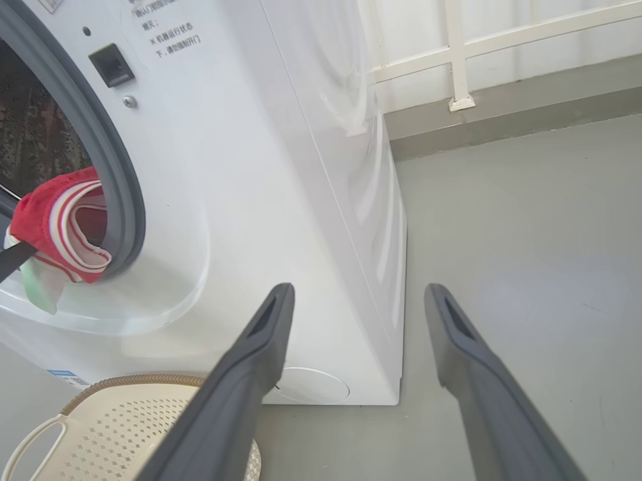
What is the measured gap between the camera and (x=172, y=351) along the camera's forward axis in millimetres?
425

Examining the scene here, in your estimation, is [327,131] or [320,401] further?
[320,401]

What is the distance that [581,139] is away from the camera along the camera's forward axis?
71.2 centimetres

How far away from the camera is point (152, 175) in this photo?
26.7 cm

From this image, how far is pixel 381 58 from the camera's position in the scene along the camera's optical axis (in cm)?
88.0

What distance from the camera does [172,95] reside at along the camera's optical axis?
199 mm

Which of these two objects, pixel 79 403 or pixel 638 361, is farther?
pixel 79 403

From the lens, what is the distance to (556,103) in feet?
2.472

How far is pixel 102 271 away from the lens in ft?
1.139

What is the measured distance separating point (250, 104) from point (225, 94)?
0.015 meters

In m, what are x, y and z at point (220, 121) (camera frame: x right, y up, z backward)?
(-0.060, 0.072, -0.202)

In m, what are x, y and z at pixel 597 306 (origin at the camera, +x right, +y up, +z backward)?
(0.391, -0.094, -0.426)

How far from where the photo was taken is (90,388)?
0.479 meters

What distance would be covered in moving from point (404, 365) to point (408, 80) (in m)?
0.802

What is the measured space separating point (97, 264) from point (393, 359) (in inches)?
13.64

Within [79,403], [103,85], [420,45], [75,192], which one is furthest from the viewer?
[420,45]

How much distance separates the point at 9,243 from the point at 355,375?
39.8 centimetres
